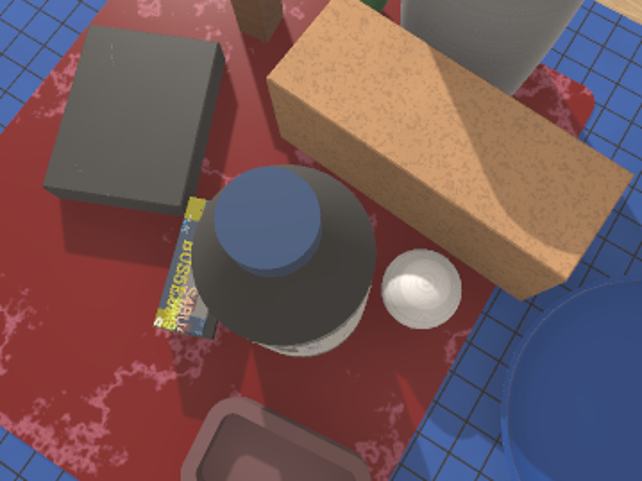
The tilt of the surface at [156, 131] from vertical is 90°.
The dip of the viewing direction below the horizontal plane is 77°.
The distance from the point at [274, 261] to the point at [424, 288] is 128 mm.
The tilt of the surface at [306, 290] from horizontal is 57°.
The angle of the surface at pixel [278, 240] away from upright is 90°.
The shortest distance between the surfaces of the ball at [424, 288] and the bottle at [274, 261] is 7 mm.
